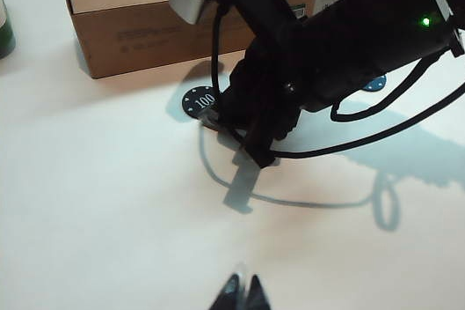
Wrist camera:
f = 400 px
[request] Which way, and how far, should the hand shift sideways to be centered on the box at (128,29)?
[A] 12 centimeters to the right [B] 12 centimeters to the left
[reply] B
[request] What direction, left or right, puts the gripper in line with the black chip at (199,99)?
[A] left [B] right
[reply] A
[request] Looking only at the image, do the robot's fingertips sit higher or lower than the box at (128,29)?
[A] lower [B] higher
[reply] A
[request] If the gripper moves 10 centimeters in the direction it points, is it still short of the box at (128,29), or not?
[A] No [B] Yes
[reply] B
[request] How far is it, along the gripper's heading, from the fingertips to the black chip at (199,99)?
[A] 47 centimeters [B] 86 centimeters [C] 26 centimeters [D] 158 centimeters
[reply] C
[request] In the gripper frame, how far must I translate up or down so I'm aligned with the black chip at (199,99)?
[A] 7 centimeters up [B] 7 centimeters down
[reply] B
